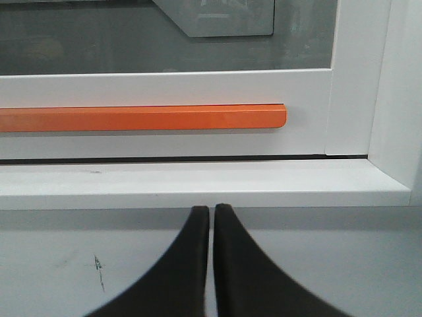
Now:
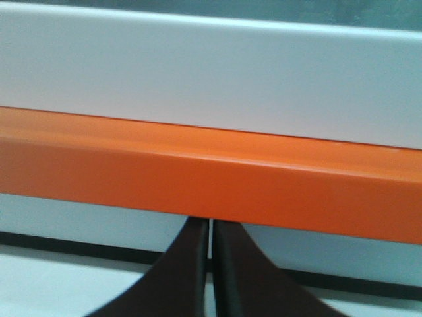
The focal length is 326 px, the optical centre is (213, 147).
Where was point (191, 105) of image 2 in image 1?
[169, 94]
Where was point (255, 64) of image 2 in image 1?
[188, 79]
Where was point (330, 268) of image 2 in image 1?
[227, 153]
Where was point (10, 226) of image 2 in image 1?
[98, 154]
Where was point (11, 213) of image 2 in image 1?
[99, 148]
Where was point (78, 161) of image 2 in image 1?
[136, 112]
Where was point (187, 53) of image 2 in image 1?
[166, 77]
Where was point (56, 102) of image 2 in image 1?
[122, 98]
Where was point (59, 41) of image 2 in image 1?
[124, 77]
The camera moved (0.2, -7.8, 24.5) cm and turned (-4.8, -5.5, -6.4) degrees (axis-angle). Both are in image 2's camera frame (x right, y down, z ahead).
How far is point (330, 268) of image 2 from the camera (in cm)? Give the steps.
In image 1: (227, 153)
Lens distortion: small
Corrected for the turn = (227, 153) rotated by (4.8, 5.5, 6.4) degrees = (259, 129)
Shift in y = 129 - 268 = -139 px
Pixels from centre = 129 - 147 = -18 px
Depth = (focal length * move down - pixels from centre * move ahead) / shift = (326 * (-7.8) - (-18) * 24.5) / (-139) = (-2542.8 - (-441)) / (-139) = -2101.8 / (-139) = 15.1 cm
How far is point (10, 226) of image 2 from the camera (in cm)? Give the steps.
In image 1: (98, 154)
Lens distortion: small
Corrected for the turn = (98, 154) rotated by (4.8, 5.5, 6.4) degrees = (133, 116)
Shift in x = 133 - 10 = 123 px
Pixels from centre = 133 - 213 = -80 px
Depth = (focal length * move right - pixels from centre * move ahead) / shift = (326 * 0.2 - (-80) * 24.5) / 123 = (65.2 - (-1960)) / 123 = 2025.2 / 123 = 16.5 cm
